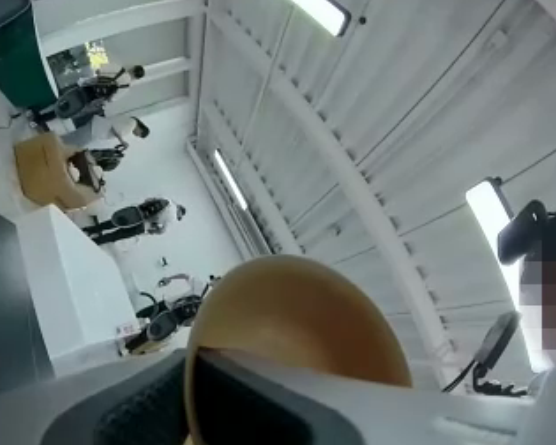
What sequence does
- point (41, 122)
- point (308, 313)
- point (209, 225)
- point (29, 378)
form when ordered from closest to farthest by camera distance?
point (308, 313)
point (29, 378)
point (41, 122)
point (209, 225)

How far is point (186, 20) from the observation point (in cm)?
321.1

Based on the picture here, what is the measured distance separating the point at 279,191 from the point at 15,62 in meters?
3.56

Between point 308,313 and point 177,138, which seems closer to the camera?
point 308,313

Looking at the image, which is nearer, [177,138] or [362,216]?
[362,216]

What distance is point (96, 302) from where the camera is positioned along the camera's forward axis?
1.15 meters

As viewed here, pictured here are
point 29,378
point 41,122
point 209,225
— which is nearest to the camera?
point 29,378

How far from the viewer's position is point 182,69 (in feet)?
12.42

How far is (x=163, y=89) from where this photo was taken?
3.93m

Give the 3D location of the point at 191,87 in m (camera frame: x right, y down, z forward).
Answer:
(-1.383, -2.363, 4.141)

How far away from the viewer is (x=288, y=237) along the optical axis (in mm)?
3899

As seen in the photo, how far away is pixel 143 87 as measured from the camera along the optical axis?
3.66 m

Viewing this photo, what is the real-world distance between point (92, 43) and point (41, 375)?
13.533 ft

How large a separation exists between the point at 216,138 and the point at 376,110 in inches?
120.10

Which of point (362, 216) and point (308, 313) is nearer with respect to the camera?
point (308, 313)

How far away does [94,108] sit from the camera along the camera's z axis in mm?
2941

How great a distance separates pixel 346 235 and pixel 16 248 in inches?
116.26

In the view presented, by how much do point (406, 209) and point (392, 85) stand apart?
0.97 m

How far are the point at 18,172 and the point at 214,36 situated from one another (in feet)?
10.51

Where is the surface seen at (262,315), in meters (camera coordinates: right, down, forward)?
(-0.007, 0.051, 0.145)

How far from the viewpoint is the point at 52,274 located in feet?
2.87

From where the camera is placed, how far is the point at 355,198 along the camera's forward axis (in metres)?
2.44

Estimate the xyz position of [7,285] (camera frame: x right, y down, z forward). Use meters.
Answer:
(-0.386, 0.099, 0.256)
